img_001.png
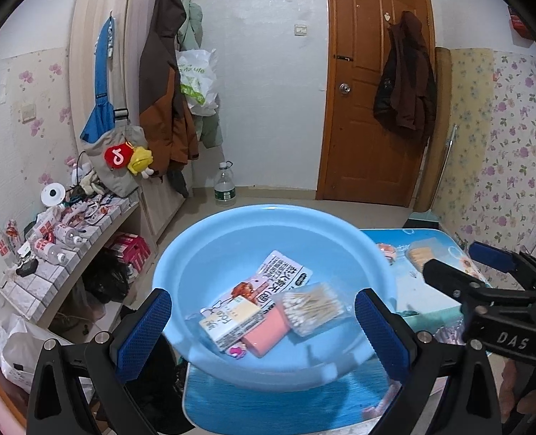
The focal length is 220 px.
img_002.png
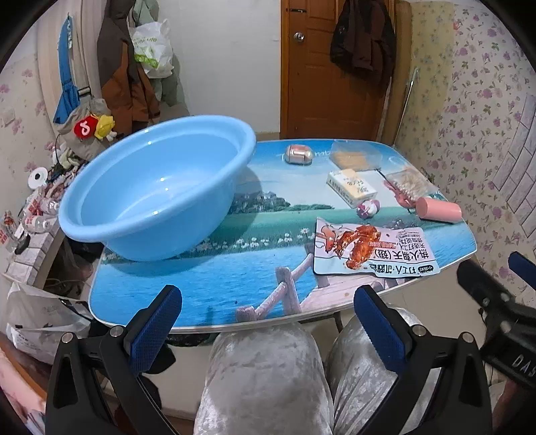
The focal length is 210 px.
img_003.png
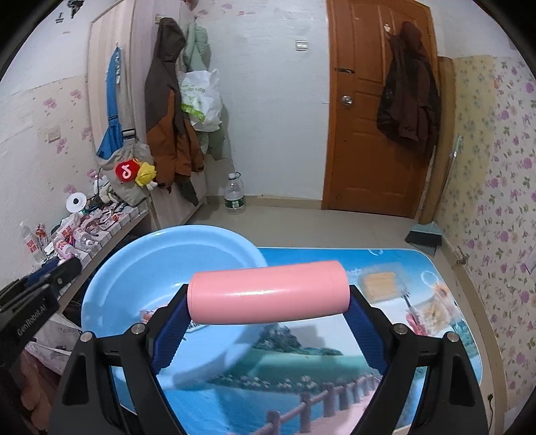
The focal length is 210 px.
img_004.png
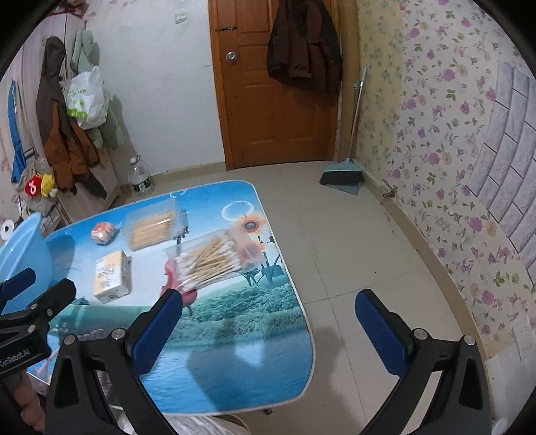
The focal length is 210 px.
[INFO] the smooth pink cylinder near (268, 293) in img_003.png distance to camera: 9.6 cm.
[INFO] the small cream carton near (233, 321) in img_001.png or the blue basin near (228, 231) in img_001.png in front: The small cream carton.
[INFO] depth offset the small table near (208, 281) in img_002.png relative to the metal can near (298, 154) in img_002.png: -12.8 cm.
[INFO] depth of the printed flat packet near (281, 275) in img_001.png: 29.4 cm.
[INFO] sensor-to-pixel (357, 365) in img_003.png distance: 19.4 cm.
